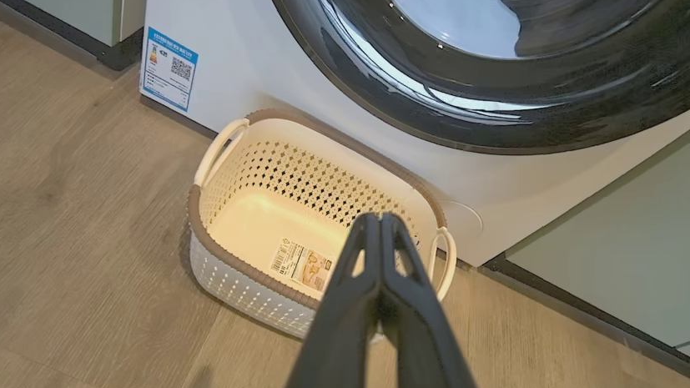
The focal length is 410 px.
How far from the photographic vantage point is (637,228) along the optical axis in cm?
51.5

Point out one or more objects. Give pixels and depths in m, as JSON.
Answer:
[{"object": "basket", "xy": [241, 210], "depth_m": 0.587}]

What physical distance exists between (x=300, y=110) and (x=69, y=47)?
0.395 meters

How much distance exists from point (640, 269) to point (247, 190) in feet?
1.933

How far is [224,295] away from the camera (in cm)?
47.9

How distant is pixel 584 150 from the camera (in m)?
0.449

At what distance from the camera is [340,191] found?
0.592 metres

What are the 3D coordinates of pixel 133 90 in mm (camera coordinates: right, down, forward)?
(-322, -158, 638)

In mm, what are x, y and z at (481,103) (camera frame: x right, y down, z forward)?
(145, -96, 418)

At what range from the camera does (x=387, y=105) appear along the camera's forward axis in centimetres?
44.3

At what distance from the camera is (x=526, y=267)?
2.123 ft

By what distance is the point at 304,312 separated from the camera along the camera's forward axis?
1.422 feet

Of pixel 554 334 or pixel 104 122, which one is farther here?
pixel 554 334

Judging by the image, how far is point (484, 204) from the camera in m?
0.562

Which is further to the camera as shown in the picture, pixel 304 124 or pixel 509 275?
pixel 509 275

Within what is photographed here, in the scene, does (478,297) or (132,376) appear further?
(478,297)

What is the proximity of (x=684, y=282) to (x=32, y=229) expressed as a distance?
873 millimetres
